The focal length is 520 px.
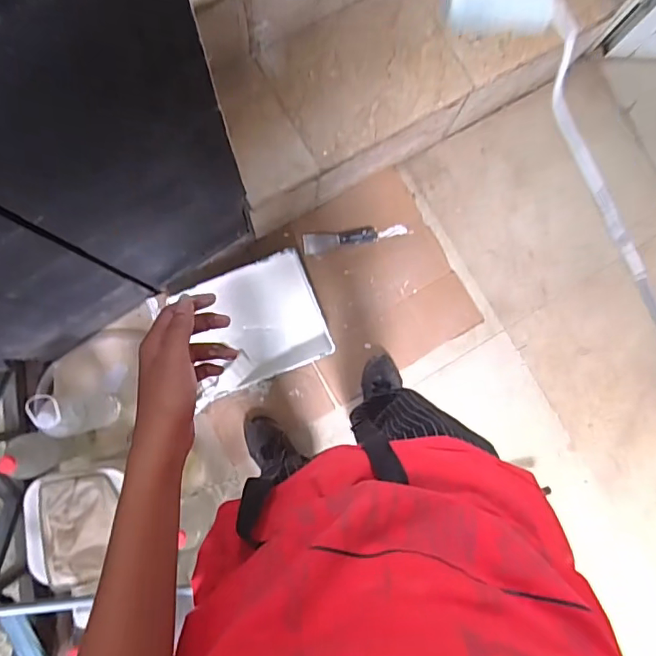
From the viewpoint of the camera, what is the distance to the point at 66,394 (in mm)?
1299

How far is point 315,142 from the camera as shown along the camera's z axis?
3.668ft

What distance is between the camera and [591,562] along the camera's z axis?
1467 mm

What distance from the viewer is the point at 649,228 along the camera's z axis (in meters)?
1.401

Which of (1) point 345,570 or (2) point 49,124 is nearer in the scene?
(1) point 345,570

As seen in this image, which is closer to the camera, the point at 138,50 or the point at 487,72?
the point at 138,50

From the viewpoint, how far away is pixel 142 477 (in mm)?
370

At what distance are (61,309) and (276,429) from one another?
1.837 ft

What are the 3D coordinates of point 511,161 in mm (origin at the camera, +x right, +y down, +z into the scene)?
(484, -441, 1372)

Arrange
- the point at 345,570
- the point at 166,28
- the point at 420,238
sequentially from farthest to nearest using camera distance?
the point at 420,238, the point at 166,28, the point at 345,570

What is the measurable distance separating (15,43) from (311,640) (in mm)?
500

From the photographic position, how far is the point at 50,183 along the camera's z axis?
2.052 feet

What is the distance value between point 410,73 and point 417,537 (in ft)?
3.474

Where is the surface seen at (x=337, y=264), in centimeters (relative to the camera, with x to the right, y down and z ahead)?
(2.4, -16.5, 134.5)

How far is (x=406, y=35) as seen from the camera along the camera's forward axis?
1.127m

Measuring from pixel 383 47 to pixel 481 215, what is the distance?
496 millimetres

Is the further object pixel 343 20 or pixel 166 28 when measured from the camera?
pixel 343 20

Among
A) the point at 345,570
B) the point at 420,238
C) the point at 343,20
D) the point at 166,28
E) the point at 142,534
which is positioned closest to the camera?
the point at 345,570

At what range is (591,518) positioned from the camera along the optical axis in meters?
1.405

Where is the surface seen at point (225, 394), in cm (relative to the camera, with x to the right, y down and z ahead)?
(-25.1, 16.3, 126.3)

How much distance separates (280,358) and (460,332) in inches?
18.71

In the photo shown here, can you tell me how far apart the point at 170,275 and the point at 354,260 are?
46.2 centimetres

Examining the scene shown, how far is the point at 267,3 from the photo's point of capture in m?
0.995
